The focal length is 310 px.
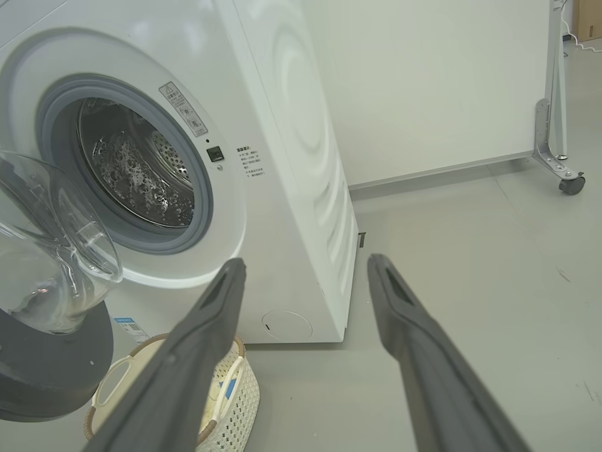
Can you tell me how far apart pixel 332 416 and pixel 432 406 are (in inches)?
22.43

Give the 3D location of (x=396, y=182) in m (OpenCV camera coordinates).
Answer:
(0.367, -0.169, 1.198)

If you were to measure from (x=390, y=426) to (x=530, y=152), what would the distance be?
91.6 cm

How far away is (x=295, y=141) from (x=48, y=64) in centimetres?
37.2

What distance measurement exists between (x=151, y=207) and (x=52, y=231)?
0.805 ft

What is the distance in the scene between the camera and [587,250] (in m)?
0.66

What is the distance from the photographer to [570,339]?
1.707 feet

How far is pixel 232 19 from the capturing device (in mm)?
362

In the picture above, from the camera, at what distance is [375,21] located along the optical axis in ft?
2.74

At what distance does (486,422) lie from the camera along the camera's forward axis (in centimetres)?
6.1

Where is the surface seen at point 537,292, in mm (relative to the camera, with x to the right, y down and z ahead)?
(481, 137, 618)

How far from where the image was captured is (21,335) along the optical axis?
0.32m

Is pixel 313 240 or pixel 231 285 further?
pixel 313 240

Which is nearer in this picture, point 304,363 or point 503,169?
point 304,363

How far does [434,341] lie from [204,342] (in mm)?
59

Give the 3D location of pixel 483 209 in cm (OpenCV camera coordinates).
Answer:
(53.0, -4.6, 89.2)

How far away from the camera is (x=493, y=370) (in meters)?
0.53

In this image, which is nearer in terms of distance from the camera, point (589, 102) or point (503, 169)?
point (503, 169)

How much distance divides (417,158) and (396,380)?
71.8 centimetres

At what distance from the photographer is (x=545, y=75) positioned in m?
0.83

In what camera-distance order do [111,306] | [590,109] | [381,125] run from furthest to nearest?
[590,109] → [381,125] → [111,306]

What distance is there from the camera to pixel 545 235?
0.74 metres

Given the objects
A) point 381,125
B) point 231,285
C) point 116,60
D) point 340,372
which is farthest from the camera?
point 381,125
